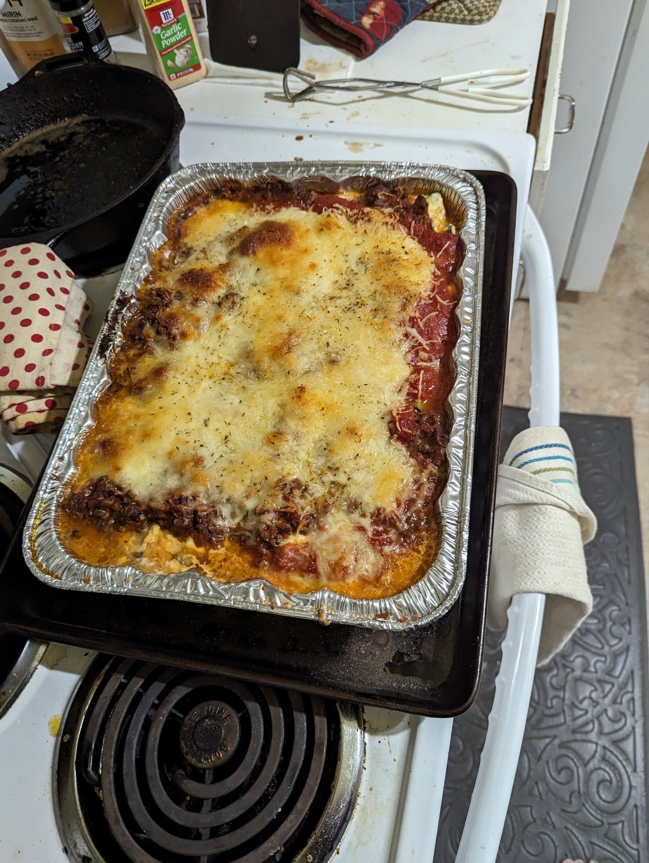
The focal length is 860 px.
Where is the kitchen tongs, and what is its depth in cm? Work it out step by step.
Pixel: (443, 85)
Edges: (284, 83), (531, 99)
Size in pixels = √((531 - 284)² + (99 - 83)²) = 248 px
Real size ≈ 21.4 cm
Distance from the camera = focal length · real size / size in pixels = 860 · 21.4 / 248 = 74.2 cm
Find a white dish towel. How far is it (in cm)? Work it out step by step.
Pixel: (541, 536)
Edges: (537, 429), (544, 662)
Size in pixels = √((544 - 537)² + (662 - 429)²) = 233 px
Real size ≈ 15.0 cm
Distance from the camera = focal length · real size / size in pixels = 860 · 15.0 / 233 = 55.4 cm
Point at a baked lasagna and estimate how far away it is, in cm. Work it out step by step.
Pixel: (280, 392)
Edges: (180, 571), (393, 184)
Size in pixels = √((393 - 180)² + (571 - 184)²) = 442 px
Real size ≈ 29.0 cm
Distance from the camera = focal length · real size / size in pixels = 860 · 29.0 / 442 = 56.4 cm
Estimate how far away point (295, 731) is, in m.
0.503
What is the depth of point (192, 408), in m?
0.568
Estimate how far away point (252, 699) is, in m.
0.515
